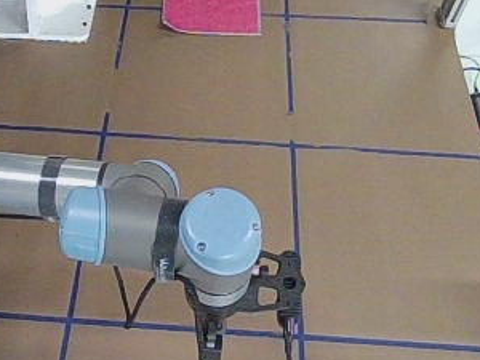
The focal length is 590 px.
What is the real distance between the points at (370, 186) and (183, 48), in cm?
53.4
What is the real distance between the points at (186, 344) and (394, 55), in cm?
84.1
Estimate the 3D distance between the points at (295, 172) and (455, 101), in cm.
41.9
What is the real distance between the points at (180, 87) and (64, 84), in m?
0.26
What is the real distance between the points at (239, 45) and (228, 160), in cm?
33.2
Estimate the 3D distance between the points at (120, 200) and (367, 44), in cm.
102.4
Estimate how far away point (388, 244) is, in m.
1.11
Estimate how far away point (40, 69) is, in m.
1.36
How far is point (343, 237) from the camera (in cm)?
111.8
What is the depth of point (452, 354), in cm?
98.9
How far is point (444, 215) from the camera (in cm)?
114.0
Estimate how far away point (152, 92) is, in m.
1.32
